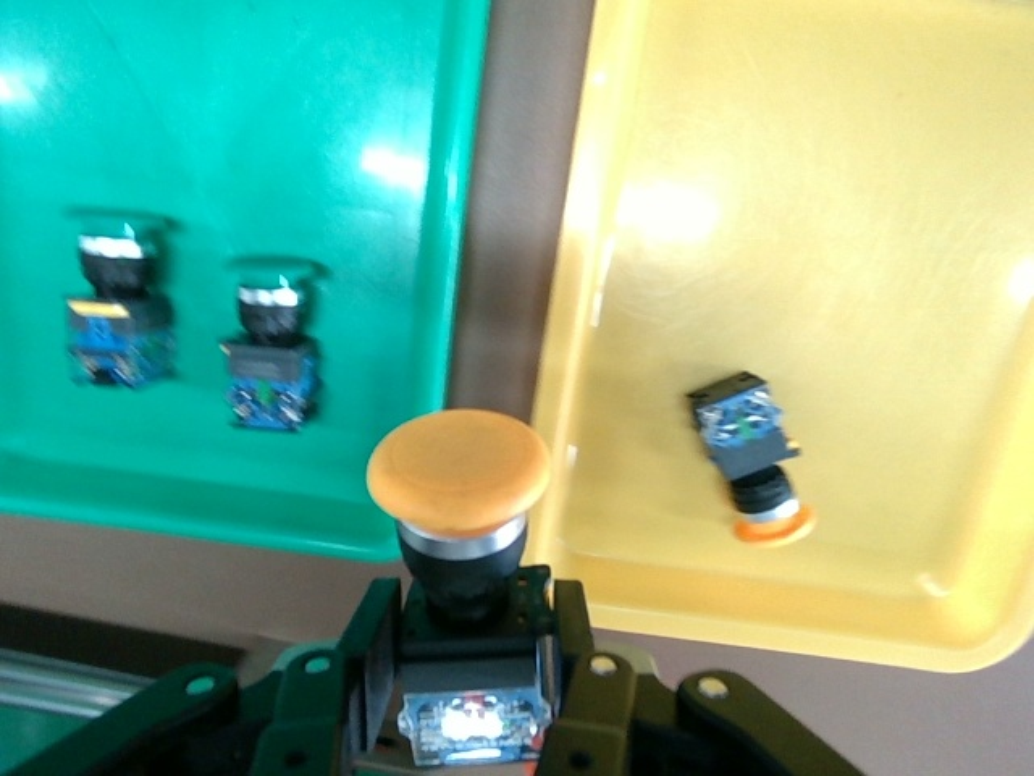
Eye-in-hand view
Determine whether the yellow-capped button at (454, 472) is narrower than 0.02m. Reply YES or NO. NO
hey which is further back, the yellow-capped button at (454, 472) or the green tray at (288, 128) The green tray is further away.
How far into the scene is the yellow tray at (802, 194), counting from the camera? Its depth is about 28.6cm.
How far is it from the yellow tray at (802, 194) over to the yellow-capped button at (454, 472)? 23.8cm or so.
